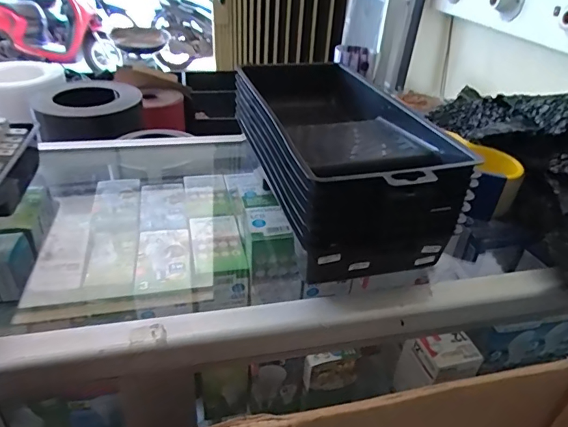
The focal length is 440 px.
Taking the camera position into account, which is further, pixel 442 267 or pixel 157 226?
pixel 157 226

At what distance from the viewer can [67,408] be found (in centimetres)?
48.5

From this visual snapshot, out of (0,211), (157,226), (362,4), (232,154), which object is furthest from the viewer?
(362,4)

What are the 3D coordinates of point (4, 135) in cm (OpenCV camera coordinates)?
(-33.3, -9.3, 52.3)

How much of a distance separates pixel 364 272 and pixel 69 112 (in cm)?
82.0

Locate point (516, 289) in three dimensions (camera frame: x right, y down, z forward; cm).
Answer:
(22.5, 7.3, 42.9)

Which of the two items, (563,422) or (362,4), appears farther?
(362,4)

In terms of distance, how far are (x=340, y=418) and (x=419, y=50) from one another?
67.36 inches

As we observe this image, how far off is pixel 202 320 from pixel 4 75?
3.347ft

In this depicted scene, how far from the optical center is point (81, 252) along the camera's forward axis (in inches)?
21.20

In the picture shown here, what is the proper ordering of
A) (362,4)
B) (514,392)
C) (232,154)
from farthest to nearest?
(362,4) > (232,154) > (514,392)

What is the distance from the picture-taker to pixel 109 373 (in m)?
0.35

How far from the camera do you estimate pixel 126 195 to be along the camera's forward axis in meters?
0.65

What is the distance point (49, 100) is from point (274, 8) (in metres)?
1.62

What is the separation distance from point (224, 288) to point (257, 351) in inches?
6.55

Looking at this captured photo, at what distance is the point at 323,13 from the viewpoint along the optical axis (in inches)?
97.07

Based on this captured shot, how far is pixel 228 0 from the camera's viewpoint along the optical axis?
85.82 inches

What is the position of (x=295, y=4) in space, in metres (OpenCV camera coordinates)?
(0.063, -1.126, 2.380)

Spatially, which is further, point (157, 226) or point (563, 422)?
point (157, 226)

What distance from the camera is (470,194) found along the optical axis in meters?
0.38

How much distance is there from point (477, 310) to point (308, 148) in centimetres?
22.6

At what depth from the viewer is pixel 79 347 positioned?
0.34 meters

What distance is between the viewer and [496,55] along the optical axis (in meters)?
1.50
